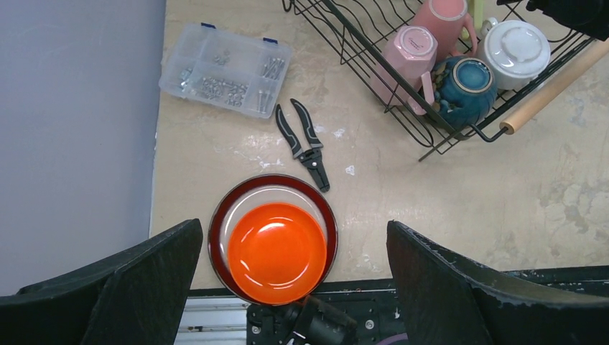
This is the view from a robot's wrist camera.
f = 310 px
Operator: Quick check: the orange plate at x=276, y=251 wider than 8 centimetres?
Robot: yes
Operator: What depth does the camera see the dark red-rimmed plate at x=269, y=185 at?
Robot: I'd say 51.2 centimetres.
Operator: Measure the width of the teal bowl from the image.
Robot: Best guess: 9.9 centimetres.
